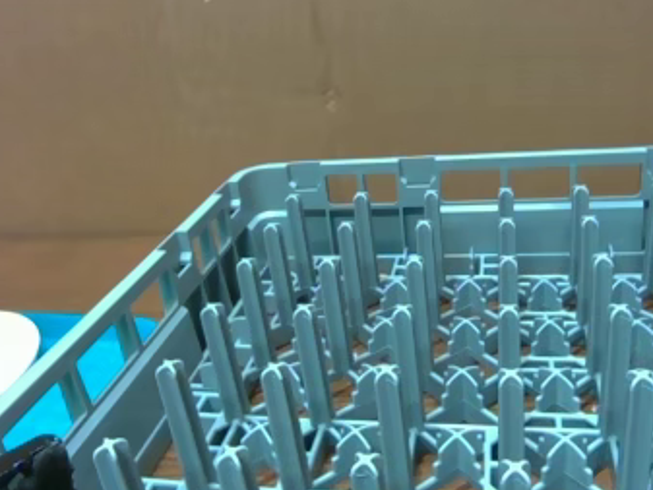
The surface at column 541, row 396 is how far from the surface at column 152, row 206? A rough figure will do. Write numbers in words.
Four hundred seventy-five millimetres
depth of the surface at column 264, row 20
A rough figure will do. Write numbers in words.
Five hundred seventy-two millimetres
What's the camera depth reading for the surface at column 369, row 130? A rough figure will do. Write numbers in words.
Five hundred ninety-one millimetres
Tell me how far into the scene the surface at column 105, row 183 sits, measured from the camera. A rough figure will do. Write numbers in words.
Six hundred eighty-eight millimetres
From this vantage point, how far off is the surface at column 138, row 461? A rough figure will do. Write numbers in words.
Three hundred fifty-three millimetres
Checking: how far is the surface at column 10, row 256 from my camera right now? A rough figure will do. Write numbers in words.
Seven hundred nine millimetres
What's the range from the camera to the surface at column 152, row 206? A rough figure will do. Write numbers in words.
Six hundred eighty-five millimetres
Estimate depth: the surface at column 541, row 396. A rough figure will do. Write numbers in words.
Three hundred forty-three millimetres
